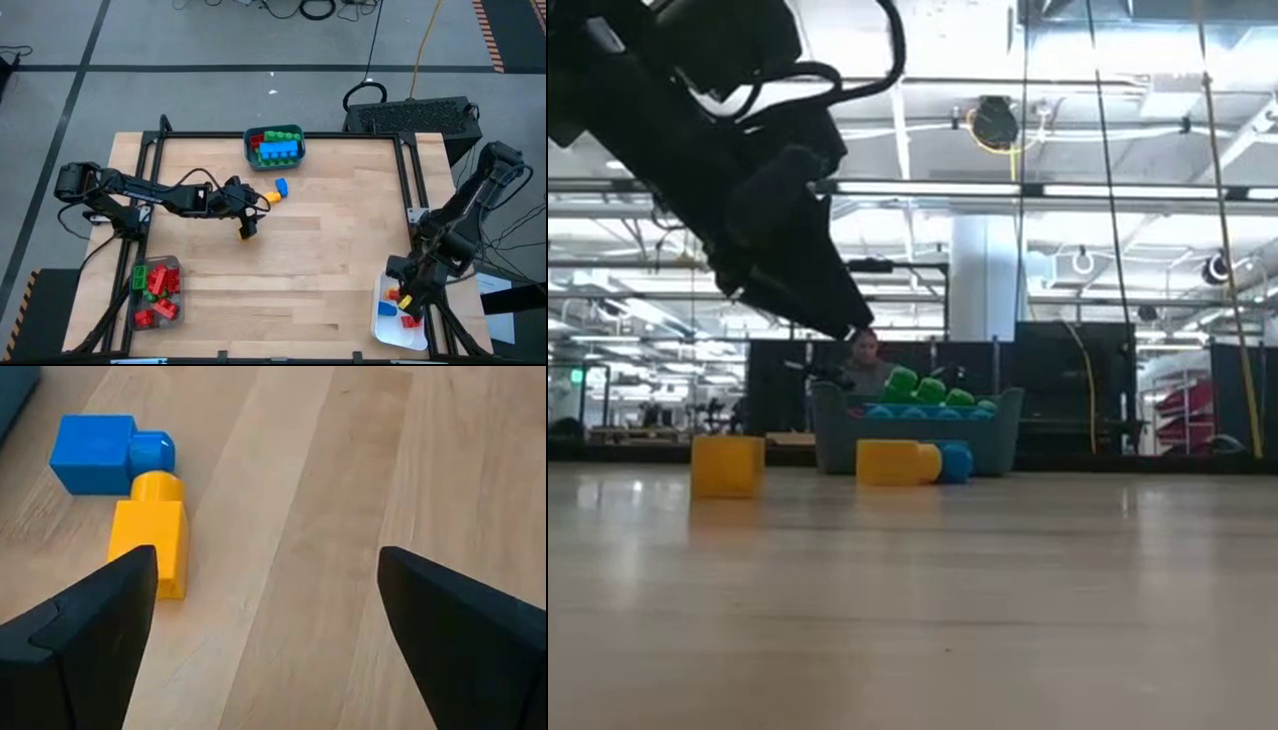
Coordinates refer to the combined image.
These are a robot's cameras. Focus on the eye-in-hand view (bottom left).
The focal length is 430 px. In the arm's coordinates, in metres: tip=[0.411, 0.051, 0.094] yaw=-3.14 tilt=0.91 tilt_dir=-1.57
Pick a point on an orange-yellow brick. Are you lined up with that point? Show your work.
Orange-yellow brick: at (151, 530)
Spot straight below the gripper: (252, 654)
Error right in the image: about -0.046 m
Error up in the image: about 0.047 m
Image right, in the arm's axes = (cos(yaw), sin(yaw)) = (cos(-3.14), sin(-3.14)) = (-1.000, -0.002)
Image up, in the arm's axes = (-sin(yaw), cos(yaw)) = (0.002, -1.000)
Move = error right * image right + error up * image up = -0.046 * (-1.000, -0.002) + 0.047 * (0.002, -1.000) = (0.046, -0.047) m
Goal = tip + move = (0.411, 0.051) + (0.046, -0.047) = (0.457, 0.004) m
Length of the move = sqrt(0.046^2 + (-0.047)^2) = 0.066 m
Lined up (within 0.02 m)? 0.066 >= 0.02, so no
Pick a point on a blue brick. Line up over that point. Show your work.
Blue brick: at (96, 454)
Spot straight below the gripper: (252, 654)
Error right in the image: about -0.077 m
Error up in the image: about 0.089 m
Image right, in the arm's axes = (cos(yaw), sin(yaw)) = (cos(-3.14), sin(-3.14)) = (-1.000, -0.002)
Image up, in the arm's axes = (-sin(yaw), cos(yaw)) = (0.002, -1.000)
Move = error right * image right + error up * image up = -0.077 * (-1.000, -0.002) + 0.089 * (0.002, -1.000) = (0.077, -0.089) m
Goal = tip + move = (0.411, 0.051) + (0.077, -0.089) = (0.488, -0.038) m
Length of the move = sqrt(0.077^2 + (-0.089)^2) = 0.118 m
Already lined up (within 0.02 m)? 0.118 >= 0.02, so no
